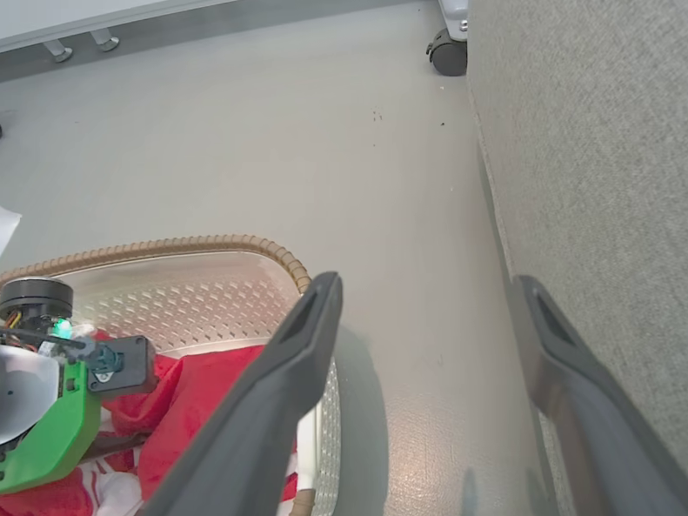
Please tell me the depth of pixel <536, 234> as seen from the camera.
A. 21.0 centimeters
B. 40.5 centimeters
A.
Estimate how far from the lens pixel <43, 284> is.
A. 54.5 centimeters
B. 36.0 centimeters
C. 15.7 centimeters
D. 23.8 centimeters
D.
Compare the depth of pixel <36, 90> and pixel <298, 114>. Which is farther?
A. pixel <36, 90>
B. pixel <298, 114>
A.
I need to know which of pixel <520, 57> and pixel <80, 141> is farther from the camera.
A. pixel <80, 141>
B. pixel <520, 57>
A.
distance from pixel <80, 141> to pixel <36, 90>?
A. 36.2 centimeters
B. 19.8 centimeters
B.
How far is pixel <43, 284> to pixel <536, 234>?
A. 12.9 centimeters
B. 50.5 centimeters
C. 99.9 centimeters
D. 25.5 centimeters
D.
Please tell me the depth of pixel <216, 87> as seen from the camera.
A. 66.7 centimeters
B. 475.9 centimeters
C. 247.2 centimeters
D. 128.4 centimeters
A.
